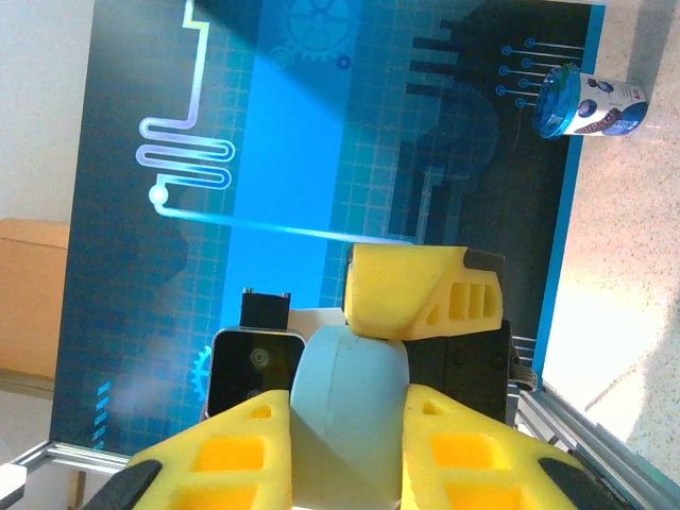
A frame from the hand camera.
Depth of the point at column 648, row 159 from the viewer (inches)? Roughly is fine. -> 20 in
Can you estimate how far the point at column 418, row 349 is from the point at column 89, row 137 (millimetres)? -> 896 mm
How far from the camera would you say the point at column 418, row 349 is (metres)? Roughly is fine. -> 0.17 m
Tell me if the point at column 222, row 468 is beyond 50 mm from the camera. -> Yep
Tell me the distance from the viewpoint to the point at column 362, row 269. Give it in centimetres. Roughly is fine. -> 12 cm
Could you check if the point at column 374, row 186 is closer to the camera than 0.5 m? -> Nope
